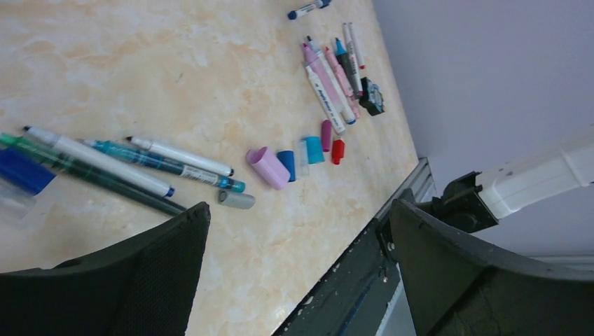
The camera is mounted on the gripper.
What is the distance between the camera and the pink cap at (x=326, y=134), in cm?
about 38.9 cm
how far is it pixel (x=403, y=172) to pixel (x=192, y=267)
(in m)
about 0.568 m
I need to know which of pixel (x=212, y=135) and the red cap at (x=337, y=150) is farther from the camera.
the red cap at (x=337, y=150)
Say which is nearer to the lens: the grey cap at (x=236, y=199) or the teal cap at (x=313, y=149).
the grey cap
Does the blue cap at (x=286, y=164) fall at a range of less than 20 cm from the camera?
no
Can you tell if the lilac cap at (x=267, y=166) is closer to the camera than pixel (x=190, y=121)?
no
